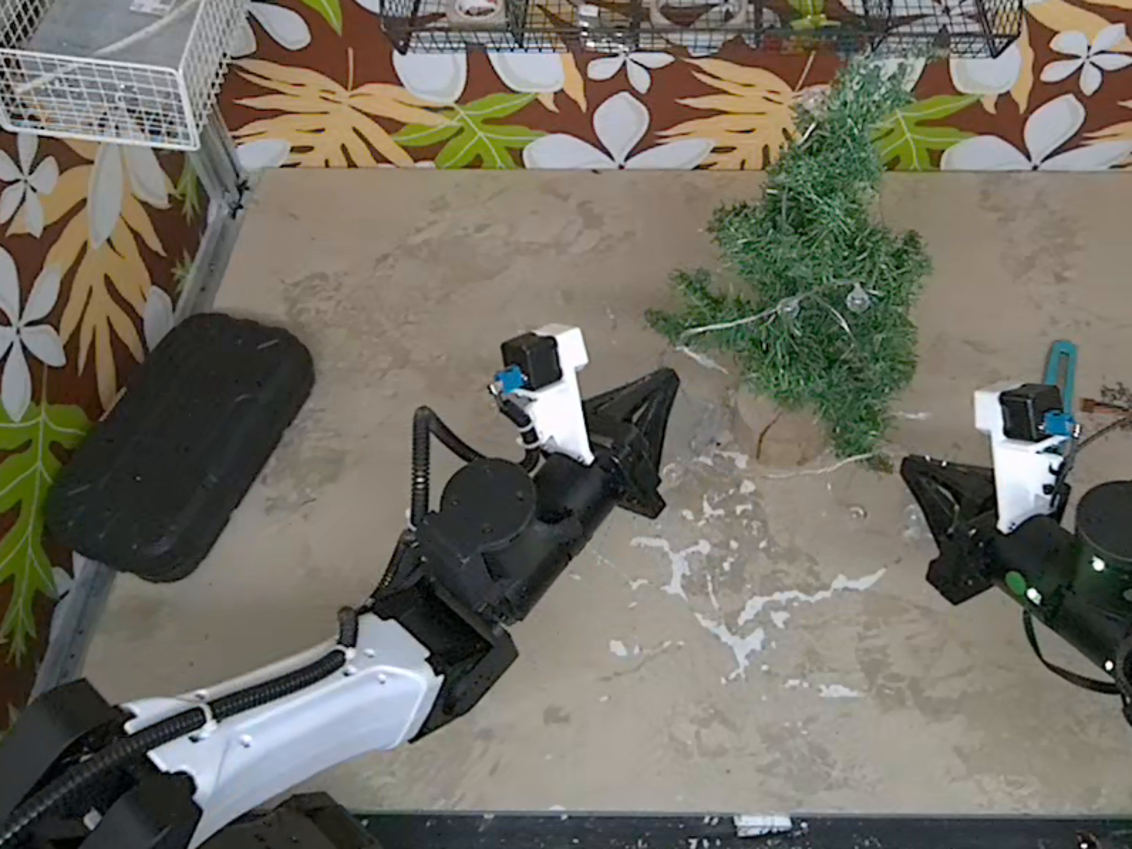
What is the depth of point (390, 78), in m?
1.165
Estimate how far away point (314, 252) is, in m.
1.173
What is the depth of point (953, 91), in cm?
117.5
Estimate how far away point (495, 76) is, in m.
1.161
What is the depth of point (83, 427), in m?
0.964
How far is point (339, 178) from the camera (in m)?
1.256
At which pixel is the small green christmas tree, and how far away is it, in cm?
(815, 293), 78.6 cm
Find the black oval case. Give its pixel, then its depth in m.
(162, 474), 0.911 m
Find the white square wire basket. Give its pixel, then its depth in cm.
(114, 0), 87.5 cm
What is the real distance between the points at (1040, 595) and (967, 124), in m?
0.693
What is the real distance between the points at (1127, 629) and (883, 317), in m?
0.289
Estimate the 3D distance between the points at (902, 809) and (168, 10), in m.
0.880
